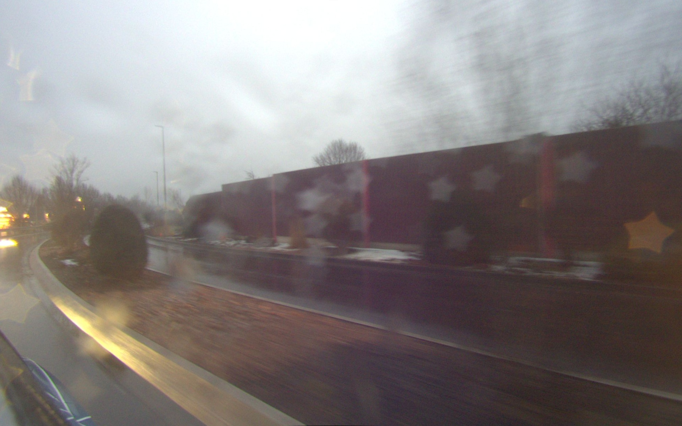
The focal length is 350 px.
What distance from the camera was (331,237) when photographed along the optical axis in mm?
12368

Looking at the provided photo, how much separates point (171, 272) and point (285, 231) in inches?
284

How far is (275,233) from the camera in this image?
17563 mm

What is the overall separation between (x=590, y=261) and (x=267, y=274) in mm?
16886

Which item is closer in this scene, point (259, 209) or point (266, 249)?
point (266, 249)

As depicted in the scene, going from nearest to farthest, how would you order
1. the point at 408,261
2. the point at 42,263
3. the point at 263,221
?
1. the point at 408,261
2. the point at 42,263
3. the point at 263,221

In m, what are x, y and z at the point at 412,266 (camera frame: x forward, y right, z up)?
(9.18, 1.99, -1.38)

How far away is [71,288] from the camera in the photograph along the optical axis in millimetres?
7120

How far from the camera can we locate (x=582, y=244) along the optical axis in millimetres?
1764

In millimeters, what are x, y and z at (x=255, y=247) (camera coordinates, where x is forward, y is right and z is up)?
(15241, -3467, -1490)

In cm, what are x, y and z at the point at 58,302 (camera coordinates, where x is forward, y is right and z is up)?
(1309, -1026, -325)

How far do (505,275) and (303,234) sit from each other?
8.02m

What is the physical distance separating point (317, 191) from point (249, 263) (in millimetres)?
6787

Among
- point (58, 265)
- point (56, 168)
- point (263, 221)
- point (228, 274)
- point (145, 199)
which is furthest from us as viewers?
point (145, 199)

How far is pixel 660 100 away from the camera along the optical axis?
167 centimetres

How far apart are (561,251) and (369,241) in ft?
36.5

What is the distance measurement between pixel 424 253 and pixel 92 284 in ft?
27.8

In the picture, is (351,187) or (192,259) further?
(192,259)

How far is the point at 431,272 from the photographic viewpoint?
8751 millimetres

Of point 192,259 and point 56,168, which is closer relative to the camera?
point 56,168

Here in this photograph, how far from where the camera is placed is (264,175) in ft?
59.0

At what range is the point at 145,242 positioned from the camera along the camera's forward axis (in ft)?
25.6

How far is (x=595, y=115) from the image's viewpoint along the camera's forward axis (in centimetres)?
186
